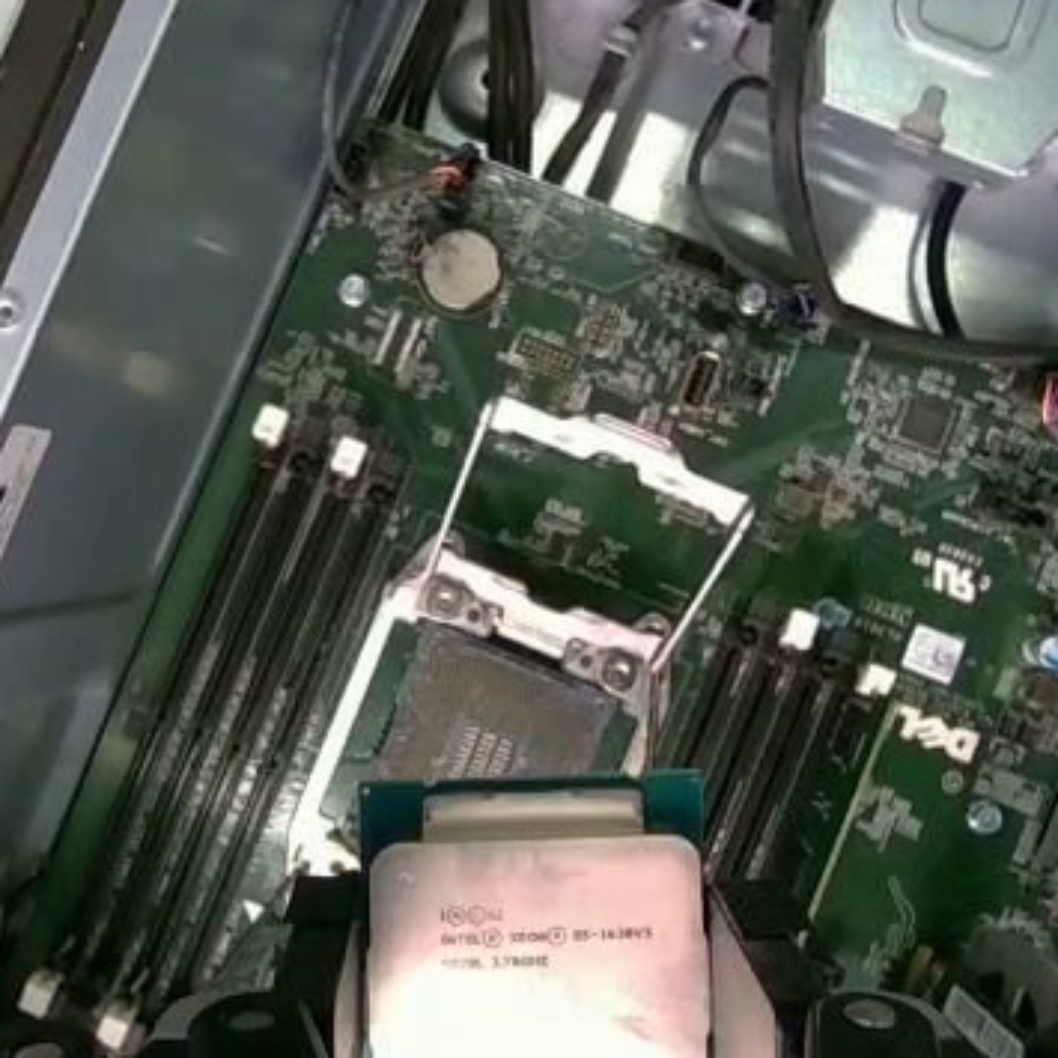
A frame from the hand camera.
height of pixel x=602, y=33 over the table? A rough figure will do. 0 mm.
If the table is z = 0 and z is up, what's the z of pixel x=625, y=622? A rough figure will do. 17 mm.
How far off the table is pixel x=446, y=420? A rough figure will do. 17 mm.
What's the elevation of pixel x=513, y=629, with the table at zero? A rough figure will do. 24 mm.
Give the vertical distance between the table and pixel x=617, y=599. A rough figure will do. 16 mm.
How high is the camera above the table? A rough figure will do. 314 mm.
